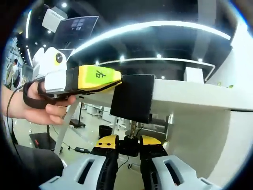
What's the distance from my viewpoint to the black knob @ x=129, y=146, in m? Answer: 0.090
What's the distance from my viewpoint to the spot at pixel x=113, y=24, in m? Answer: 1.898
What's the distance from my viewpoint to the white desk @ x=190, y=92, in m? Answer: 0.070
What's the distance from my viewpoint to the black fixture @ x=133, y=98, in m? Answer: 0.091
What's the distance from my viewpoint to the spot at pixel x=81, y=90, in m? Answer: 0.084
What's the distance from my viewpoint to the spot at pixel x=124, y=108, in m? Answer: 0.093
